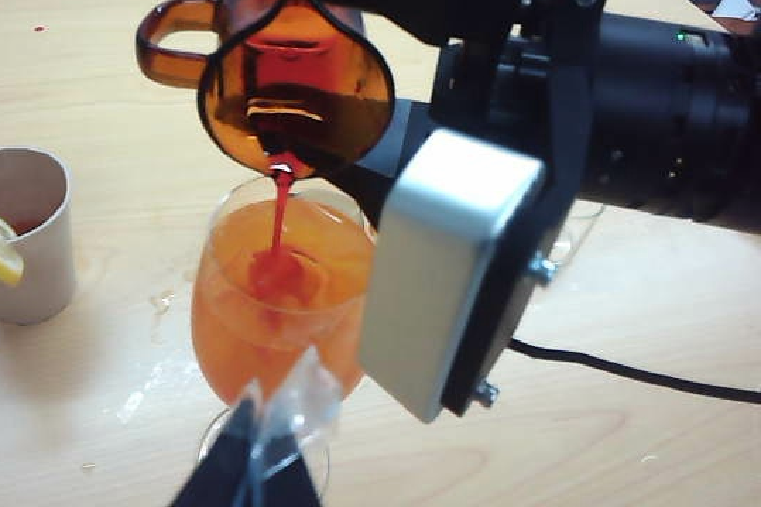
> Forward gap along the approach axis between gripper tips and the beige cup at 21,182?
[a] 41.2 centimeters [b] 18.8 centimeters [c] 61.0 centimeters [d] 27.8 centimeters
[d] 27.8 centimeters
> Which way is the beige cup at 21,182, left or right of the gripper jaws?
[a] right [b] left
[b] left
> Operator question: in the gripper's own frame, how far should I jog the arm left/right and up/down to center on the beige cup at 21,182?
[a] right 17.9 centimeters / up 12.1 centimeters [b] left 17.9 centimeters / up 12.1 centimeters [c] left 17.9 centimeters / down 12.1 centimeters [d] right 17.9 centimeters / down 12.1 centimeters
[c] left 17.9 centimeters / down 12.1 centimeters
